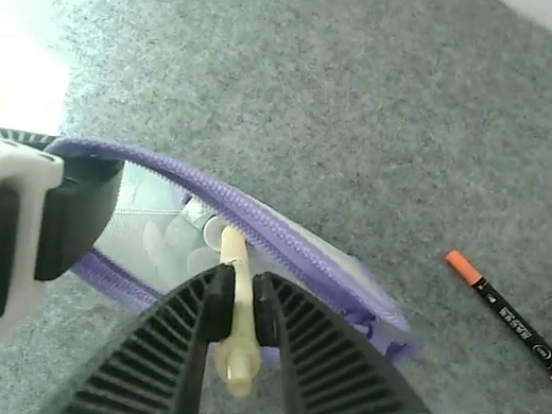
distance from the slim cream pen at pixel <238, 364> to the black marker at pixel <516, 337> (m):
0.275
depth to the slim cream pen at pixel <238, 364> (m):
0.115
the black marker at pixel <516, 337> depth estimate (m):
0.324
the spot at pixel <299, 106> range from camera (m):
0.378
